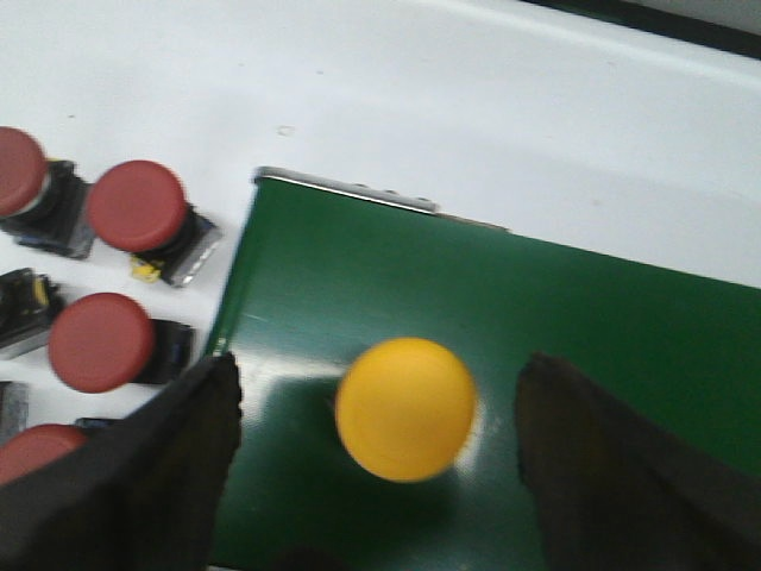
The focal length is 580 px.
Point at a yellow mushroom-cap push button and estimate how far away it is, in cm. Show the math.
Location: (432, 413)
Edges: (343, 378), (466, 439)
Span in the image = √((466 - 343)² + (439 - 378)²) = 137 px
True span ≈ 3.8 cm
Distance from the camera = focal length · true span / span in the image = 580 · 3.8 / 137 = 16.1 cm
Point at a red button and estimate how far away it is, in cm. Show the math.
Location: (101, 344)
Edges: (79, 300), (122, 385)
Span in the image = √((122 - 79)² + (385 - 300)²) = 95 px
True span ≈ 3.7 cm
Distance from the camera = focal length · true span / span in the image = 580 · 3.7 / 95 = 22.6 cm
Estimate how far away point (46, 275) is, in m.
0.284
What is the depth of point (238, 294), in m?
0.235
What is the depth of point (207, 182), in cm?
31.1
